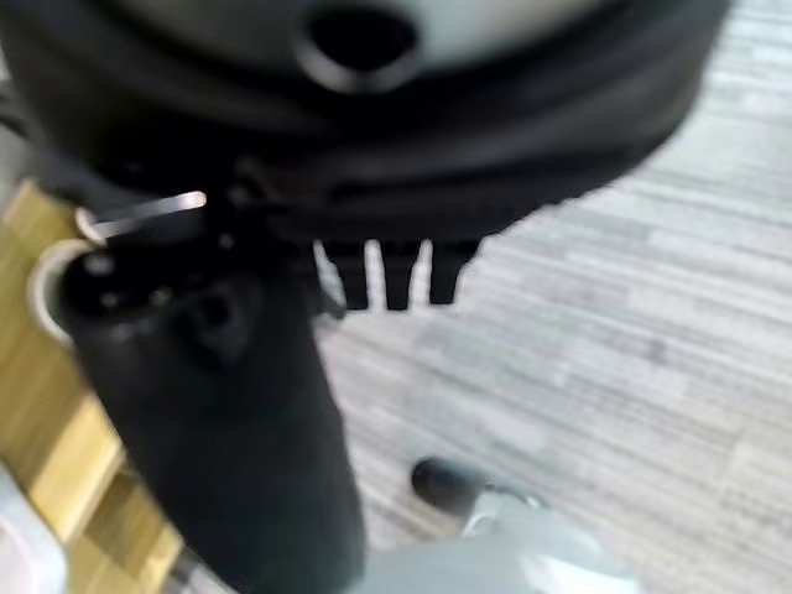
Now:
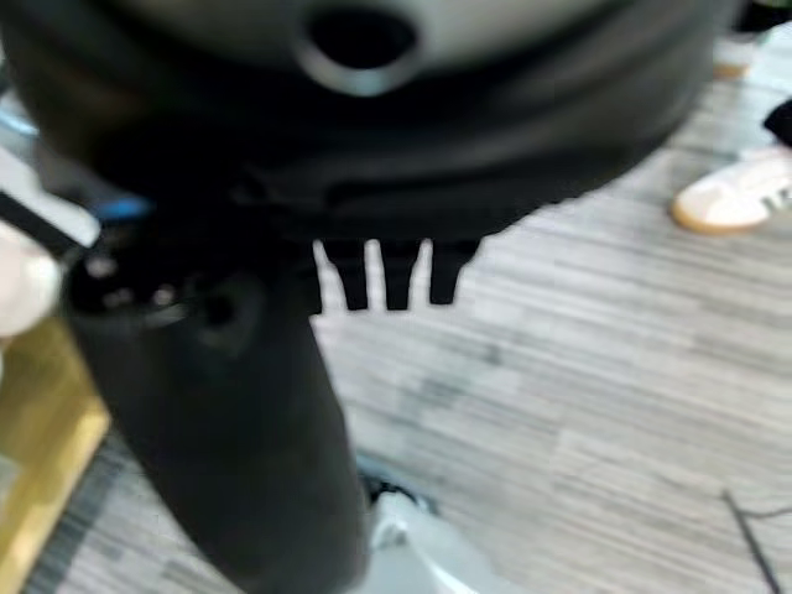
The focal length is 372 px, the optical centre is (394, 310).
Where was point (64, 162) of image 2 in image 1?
on the gripper
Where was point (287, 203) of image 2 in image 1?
on the gripper
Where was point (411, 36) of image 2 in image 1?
on the gripper
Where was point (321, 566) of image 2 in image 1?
on the gripper
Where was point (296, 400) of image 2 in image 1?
on the gripper
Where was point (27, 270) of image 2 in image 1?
hidden
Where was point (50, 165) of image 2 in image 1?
on the gripper
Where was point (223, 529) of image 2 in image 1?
on the gripper
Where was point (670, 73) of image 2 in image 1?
on the gripper
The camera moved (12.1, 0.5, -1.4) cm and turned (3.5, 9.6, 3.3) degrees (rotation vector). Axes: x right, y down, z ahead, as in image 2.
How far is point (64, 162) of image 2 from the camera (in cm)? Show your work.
Same point in image 1: it moves with the camera, so can't triangulate
Depth by eye ≈ 5.0 cm
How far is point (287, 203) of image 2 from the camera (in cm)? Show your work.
Same point in image 1: it moves with the camera, so can't triangulate
Depth by eye ≈ 5.4 cm
